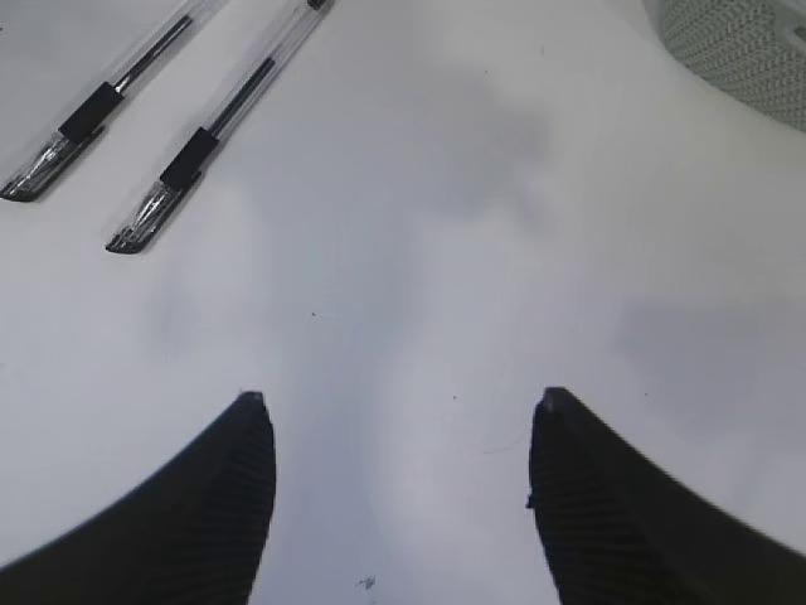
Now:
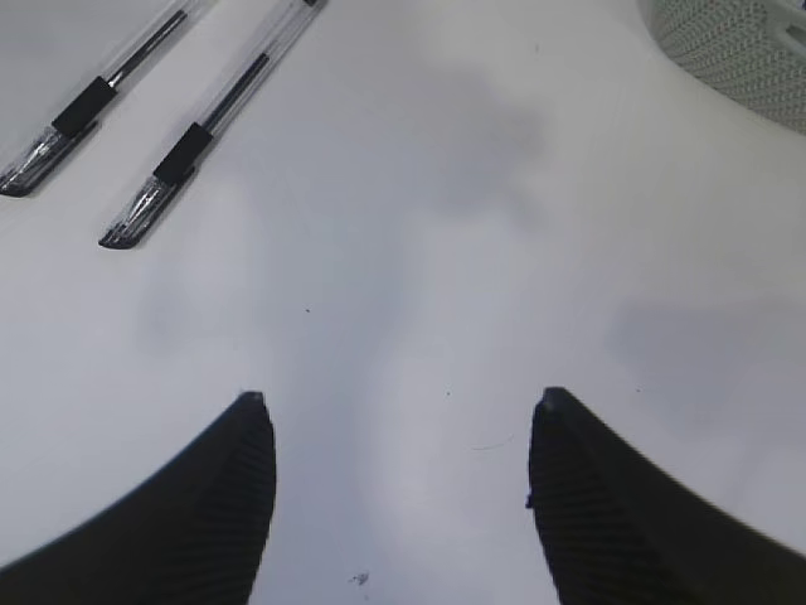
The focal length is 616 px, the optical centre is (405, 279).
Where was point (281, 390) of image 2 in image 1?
[283, 392]
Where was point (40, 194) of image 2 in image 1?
[47, 200]
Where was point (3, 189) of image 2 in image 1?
[10, 195]
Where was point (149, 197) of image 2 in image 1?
[155, 202]
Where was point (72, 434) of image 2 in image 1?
[79, 438]
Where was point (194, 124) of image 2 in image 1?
[200, 128]
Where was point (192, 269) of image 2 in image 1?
[198, 273]
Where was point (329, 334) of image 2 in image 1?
[335, 338]
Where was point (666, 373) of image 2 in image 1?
[675, 377]
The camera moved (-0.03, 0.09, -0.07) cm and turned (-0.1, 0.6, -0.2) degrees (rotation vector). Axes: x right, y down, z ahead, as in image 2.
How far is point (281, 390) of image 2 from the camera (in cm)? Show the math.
Match in image 1: (283, 392)
Lens distortion: small
With the camera's turn undone = (283, 392) rotated by (0.1, -0.6, 0.2) degrees = (276, 391)
Shift in x = 276 - 281 = -5 px, too small to triangulate
Depth by eye ~ 28.6 cm
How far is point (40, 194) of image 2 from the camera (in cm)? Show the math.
Match in image 1: (47, 200)
Lens distortion: small
With the camera's turn undone = (47, 200) rotated by (0.1, -0.6, 0.2) degrees = (39, 197)
Shift in y = 197 - 194 = 3 px, too small to triangulate
Depth by eye ~ 28.0 cm
